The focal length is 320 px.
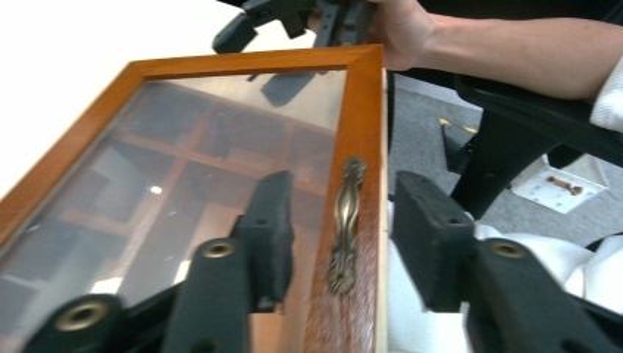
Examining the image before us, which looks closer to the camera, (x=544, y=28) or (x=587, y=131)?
(x=544, y=28)

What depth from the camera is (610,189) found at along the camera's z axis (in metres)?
1.576

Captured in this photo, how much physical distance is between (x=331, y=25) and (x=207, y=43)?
8.84 inches

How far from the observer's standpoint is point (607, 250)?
32.8 centimetres

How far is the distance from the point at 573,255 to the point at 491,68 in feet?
0.731

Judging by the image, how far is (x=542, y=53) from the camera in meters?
0.317

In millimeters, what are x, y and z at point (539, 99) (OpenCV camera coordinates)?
(261, -89, 362)

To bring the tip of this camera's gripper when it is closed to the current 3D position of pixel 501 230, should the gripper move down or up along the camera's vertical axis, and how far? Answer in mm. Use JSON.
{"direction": "down", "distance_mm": 205}

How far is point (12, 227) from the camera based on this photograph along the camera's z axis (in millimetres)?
170

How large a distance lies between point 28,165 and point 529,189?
62.77 inches

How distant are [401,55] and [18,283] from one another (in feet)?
1.063

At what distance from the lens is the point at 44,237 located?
17.0cm

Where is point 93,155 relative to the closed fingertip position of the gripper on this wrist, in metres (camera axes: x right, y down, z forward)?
(-0.150, -0.021, 0.090)

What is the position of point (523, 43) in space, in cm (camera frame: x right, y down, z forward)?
(21.0, -13.2, 31.3)

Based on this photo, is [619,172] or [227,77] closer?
[227,77]

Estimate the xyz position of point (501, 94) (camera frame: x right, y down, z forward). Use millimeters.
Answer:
(215, -93, 359)

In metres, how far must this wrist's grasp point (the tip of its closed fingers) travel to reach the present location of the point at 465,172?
0.455

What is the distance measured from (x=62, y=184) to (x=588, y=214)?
1880 millimetres

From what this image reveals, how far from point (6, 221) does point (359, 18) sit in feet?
0.830

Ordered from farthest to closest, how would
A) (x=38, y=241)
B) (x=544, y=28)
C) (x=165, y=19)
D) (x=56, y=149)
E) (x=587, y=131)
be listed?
(x=165, y=19) → (x=587, y=131) → (x=544, y=28) → (x=56, y=149) → (x=38, y=241)

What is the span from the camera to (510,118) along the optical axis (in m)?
0.375

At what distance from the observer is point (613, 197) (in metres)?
1.542

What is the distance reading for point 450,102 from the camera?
1767mm

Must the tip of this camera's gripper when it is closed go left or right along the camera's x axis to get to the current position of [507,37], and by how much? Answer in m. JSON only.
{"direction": "right", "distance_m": 0.183}

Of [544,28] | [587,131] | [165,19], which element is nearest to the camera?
[544,28]

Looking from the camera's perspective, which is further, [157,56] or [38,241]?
[157,56]

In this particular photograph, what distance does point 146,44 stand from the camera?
365 mm
